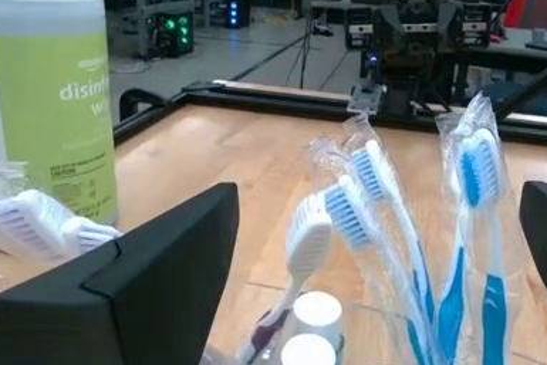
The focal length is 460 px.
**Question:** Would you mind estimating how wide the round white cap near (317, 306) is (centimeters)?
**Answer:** 2.1 centimeters

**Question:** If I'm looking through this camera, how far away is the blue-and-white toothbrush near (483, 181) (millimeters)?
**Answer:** 166 millimeters

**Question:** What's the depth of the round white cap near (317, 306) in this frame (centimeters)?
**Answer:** 21.3 centimeters

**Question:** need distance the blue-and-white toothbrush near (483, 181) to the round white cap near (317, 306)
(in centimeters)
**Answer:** 10.1 centimeters

